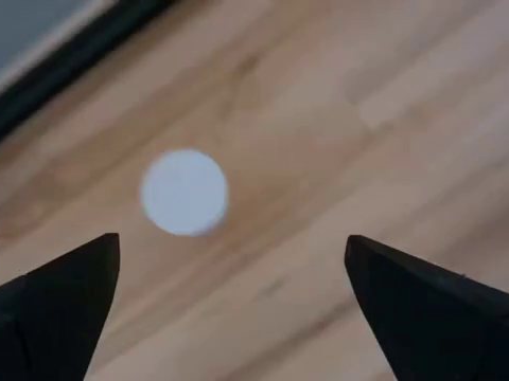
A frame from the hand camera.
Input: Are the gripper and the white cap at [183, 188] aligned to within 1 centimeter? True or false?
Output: false
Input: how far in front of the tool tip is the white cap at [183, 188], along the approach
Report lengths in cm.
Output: 7.2 centimeters in the pointing direction.
